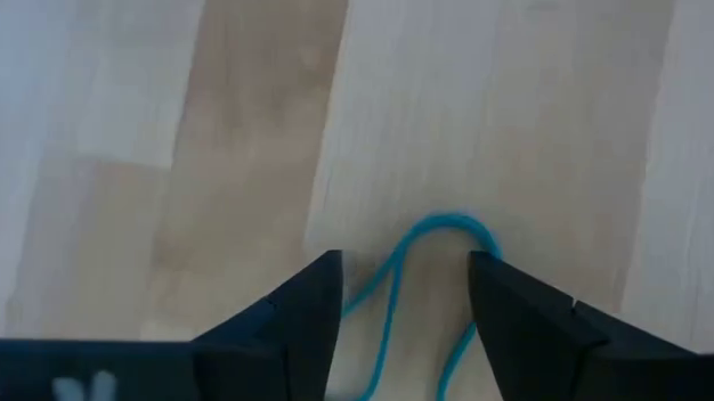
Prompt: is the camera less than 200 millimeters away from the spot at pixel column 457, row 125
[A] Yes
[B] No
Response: A

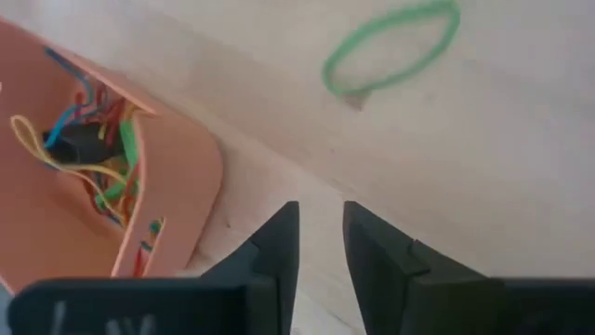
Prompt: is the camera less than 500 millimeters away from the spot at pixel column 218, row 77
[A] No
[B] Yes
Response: B

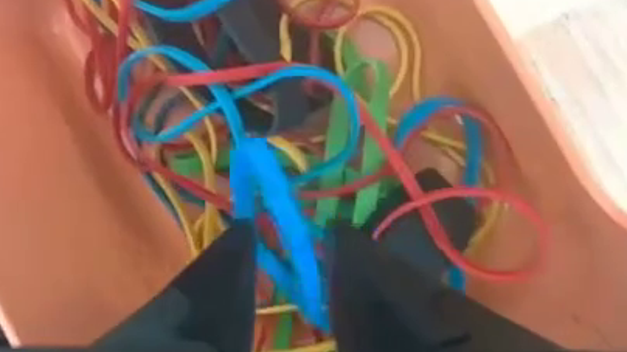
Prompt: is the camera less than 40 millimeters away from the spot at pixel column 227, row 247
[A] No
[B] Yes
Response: A

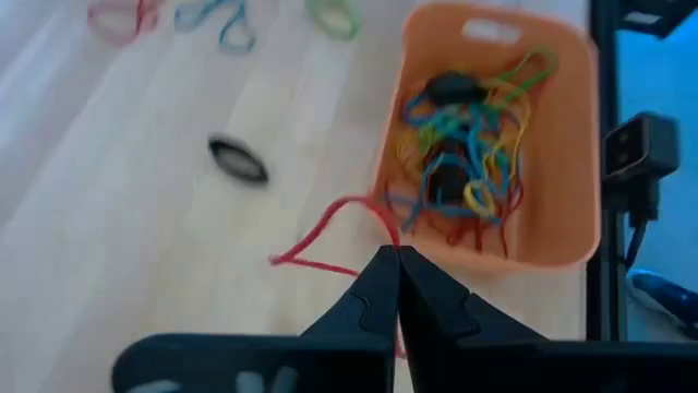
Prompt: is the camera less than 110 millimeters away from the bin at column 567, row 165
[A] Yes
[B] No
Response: B

